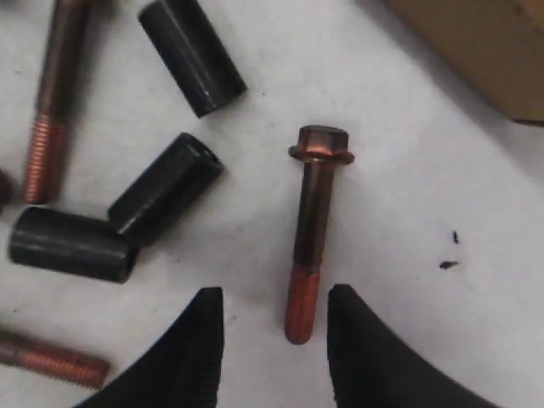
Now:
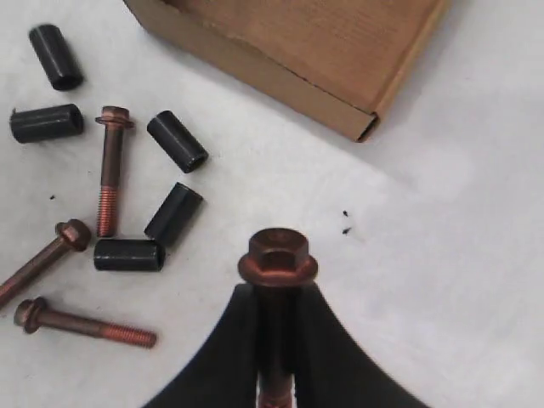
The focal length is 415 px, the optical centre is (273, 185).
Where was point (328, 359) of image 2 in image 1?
on the gripper
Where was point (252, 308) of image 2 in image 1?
on the gripper
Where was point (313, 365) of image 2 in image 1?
on the gripper
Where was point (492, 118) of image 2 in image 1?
out of view
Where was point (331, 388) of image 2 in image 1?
on the gripper
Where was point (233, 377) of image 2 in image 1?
on the gripper
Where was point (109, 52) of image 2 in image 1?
out of view
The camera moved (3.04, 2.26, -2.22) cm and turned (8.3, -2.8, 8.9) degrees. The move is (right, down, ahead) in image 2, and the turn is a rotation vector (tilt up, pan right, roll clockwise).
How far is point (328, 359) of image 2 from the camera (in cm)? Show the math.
In image 1: it moves with the camera, so can't triangulate
Depth ≈ 7.8 cm
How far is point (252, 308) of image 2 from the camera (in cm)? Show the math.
In image 1: it moves with the camera, so can't triangulate
Depth ≈ 9.7 cm
